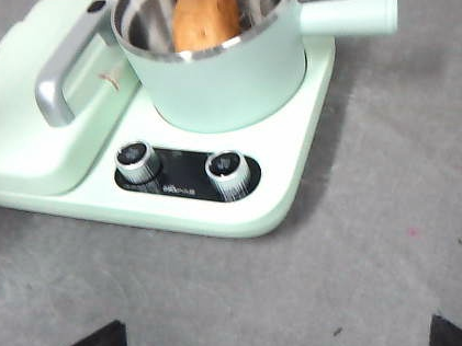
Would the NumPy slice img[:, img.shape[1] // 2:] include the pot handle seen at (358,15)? yes
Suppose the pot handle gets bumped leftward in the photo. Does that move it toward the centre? yes
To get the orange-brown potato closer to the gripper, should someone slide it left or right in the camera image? right
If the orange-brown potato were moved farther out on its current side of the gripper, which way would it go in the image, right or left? left
